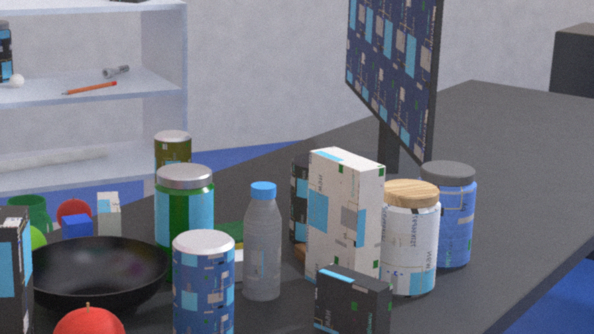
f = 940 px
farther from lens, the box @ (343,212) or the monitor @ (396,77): The monitor.
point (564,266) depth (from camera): 4.3 ft.
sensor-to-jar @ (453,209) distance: 4.0 ft.
